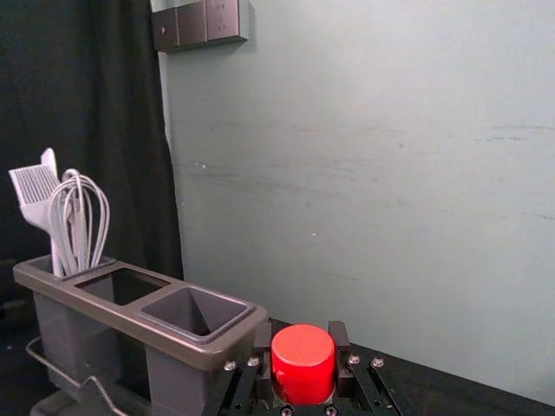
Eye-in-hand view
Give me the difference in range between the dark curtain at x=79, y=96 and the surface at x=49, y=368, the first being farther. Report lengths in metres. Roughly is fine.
about 0.47 m
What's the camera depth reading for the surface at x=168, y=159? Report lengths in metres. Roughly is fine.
about 0.95 m
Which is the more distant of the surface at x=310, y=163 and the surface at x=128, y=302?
the surface at x=310, y=163
